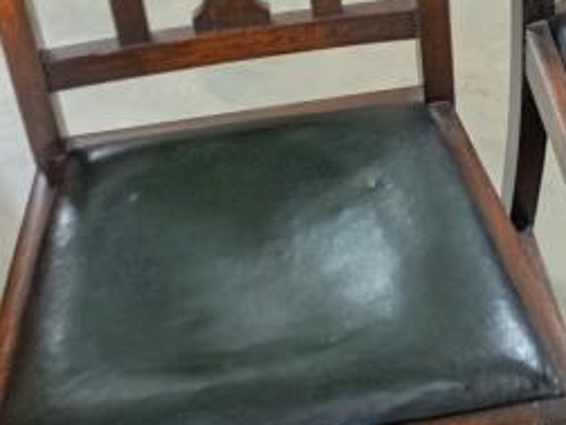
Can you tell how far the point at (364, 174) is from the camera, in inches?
The depth of the point at (364, 174) is 60 inches.

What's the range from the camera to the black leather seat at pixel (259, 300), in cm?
The range from the camera to the black leather seat at pixel (259, 300) is 142 centimeters.

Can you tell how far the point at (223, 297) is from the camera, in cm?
From the viewpoint of this photo, the point at (223, 297) is 143 centimeters away.

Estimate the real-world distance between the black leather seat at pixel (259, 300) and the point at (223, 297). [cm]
Measured in 3D, the distance from the black leather seat at pixel (259, 300) to the point at (223, 297) is 3 centimeters.

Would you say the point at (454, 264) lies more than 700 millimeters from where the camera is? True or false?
true

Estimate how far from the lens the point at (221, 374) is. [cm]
The point at (221, 374) lies at roughly 136 centimeters from the camera.

